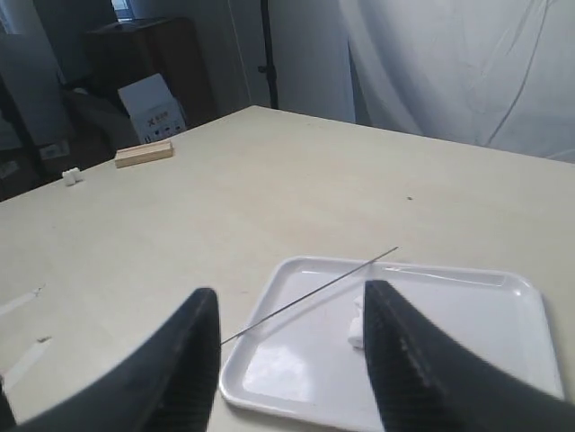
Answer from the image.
Is the tray @ (492, 324) nearer to the camera than the wooden block @ (145, 152), or the other way round? -> tray
Which of the two, the skewer @ (323, 286) or the cardboard box @ (148, 101), is further from the camera? -> cardboard box
What is the depth value of the spot at pixel (114, 106), in centimeters? -> 179.3
